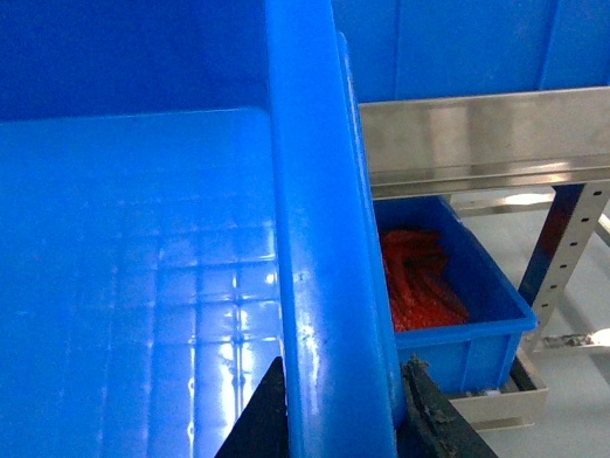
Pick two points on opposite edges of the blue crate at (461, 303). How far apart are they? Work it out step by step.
Actual span ~ 39.6 cm
Edges: (445, 202), (476, 390)
Span in the image = sqrt((476 - 445)**2 + (390 - 202)**2) = 191 px
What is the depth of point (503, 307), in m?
0.832
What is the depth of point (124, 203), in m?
0.269
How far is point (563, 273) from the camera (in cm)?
84.1
